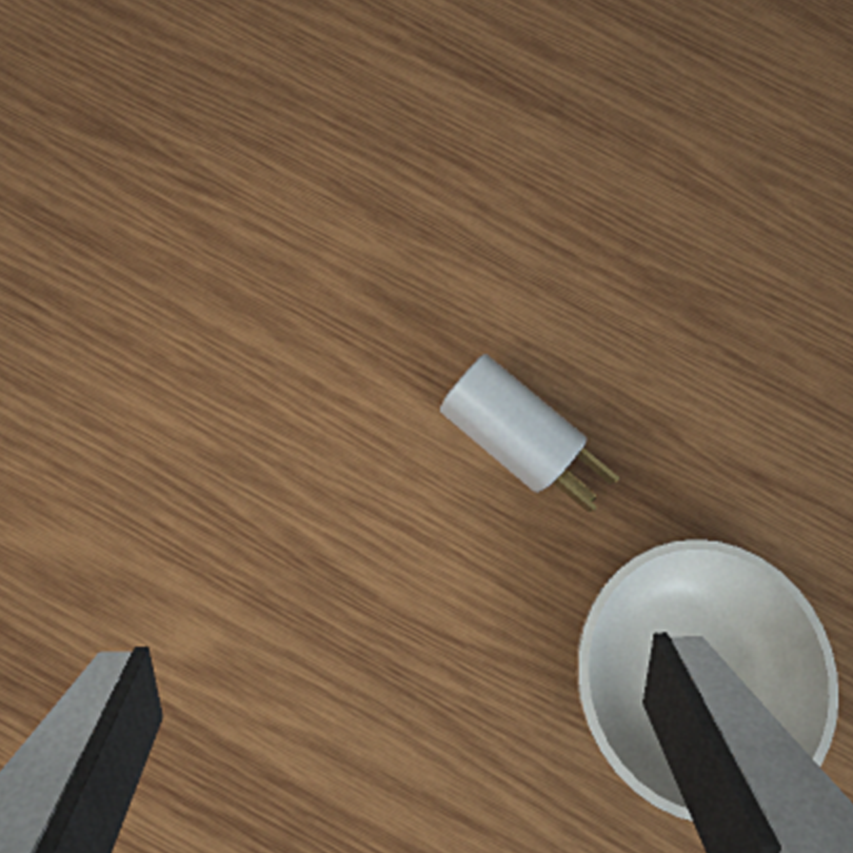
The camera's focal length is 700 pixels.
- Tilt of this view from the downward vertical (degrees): 15
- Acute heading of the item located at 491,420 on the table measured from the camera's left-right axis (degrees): 40
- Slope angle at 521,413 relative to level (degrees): 1
